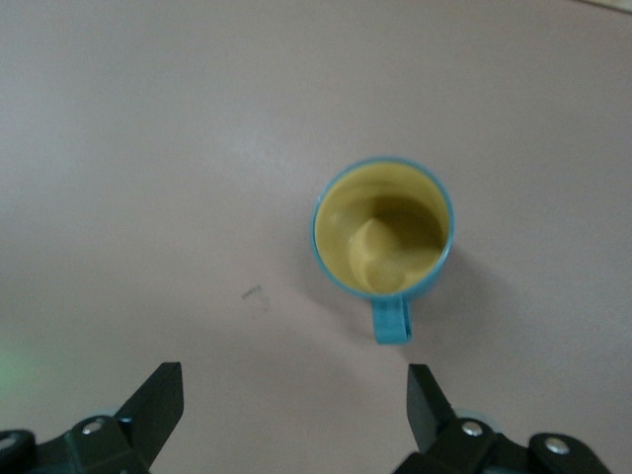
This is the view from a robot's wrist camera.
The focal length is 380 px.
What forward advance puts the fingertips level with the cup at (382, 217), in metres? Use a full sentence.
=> To be level with the cup at (382, 217), the gripper must still advance 0.154 metres.
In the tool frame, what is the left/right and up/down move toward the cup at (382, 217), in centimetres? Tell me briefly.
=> Move the gripper 6.2 centimetres right and 6.8 centimetres up.
